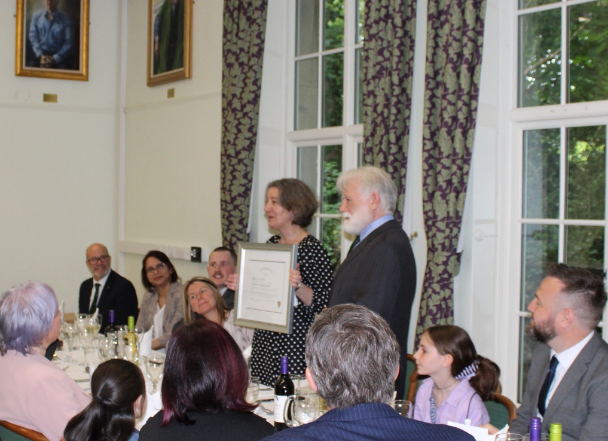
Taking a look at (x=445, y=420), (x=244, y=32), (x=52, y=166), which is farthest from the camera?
(x=52, y=166)

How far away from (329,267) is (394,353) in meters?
2.73

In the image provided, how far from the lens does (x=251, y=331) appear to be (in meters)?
5.89

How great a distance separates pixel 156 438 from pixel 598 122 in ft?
12.1

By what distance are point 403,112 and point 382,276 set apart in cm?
235

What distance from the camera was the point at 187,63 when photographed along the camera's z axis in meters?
9.06

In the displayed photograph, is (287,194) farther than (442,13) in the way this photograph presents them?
No

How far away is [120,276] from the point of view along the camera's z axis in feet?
27.7

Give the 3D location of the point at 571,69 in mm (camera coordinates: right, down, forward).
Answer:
(1700, -960, 5387)

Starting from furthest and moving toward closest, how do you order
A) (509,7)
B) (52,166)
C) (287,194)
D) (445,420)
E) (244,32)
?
(52,166) > (244,32) > (509,7) > (287,194) > (445,420)

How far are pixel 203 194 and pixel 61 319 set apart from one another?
430cm

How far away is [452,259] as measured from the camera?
18.8 ft

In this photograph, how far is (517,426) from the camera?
3.52 metres

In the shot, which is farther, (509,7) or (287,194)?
(509,7)

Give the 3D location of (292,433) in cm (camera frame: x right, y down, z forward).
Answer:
(-2, 46, 187)

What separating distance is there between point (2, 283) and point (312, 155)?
4.29 meters

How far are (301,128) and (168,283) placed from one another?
195 centimetres

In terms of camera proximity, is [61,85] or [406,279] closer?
[406,279]

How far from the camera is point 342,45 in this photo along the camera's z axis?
7545mm

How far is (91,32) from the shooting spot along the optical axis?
34.2 feet

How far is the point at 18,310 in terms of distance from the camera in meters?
3.87

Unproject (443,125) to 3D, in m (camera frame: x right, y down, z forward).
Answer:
(0.94, -0.64, 5.74)

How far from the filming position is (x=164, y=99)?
9673mm
